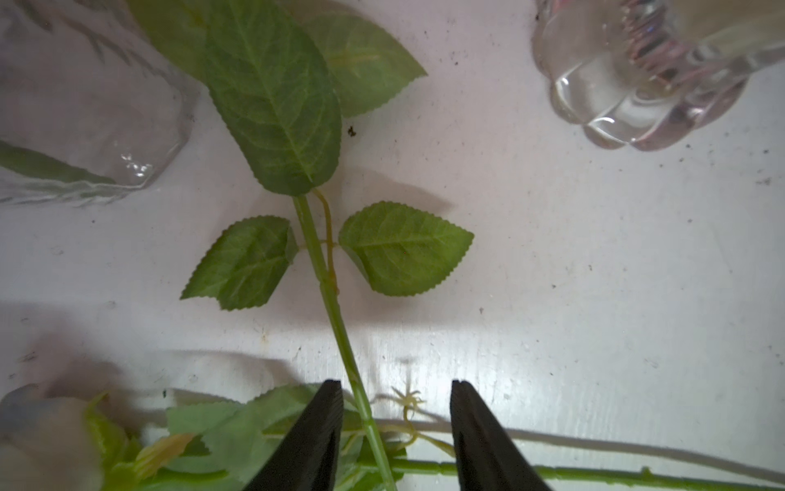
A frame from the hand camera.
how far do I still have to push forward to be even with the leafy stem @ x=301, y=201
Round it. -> roughly 4 centimeters
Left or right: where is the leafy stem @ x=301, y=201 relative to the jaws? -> left
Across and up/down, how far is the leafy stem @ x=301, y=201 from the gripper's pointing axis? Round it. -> 4 centimeters left / 5 centimeters up
